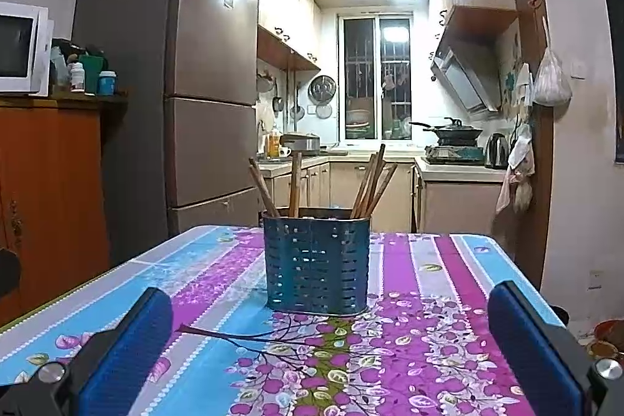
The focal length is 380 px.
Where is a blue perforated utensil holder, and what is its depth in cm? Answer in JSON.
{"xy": [316, 260], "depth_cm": 50.4}
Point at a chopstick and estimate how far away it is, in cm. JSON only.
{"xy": [271, 208], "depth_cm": 51.2}
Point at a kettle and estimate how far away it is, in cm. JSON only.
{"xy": [496, 150], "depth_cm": 206.9}
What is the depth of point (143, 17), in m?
1.10
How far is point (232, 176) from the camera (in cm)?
143.4
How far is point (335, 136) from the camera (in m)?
3.87
